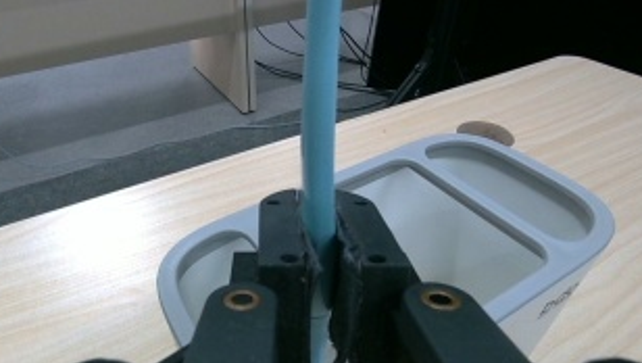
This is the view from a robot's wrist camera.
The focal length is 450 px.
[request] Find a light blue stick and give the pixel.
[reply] column 319, row 103
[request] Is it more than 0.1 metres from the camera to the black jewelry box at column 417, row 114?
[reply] I don't see any black jewelry box in this image.
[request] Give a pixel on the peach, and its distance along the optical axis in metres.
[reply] I can't find the peach in this picture.
